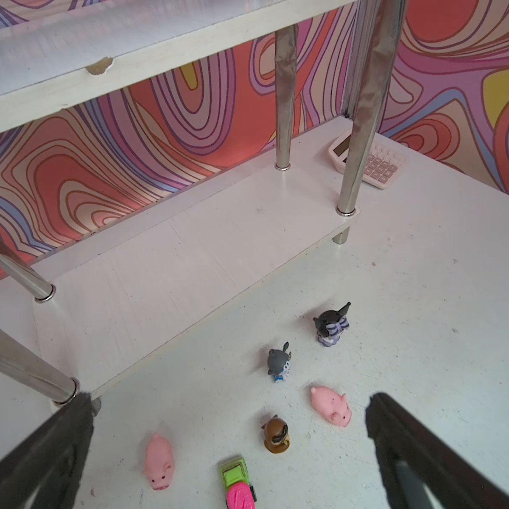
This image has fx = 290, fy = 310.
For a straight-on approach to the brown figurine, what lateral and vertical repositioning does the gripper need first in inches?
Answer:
right 2.0, then down 8.4
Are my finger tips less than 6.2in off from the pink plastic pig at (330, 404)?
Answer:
No
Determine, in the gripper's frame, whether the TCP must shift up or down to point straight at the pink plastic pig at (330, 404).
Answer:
down
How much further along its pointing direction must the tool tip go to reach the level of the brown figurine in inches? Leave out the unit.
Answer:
4.9
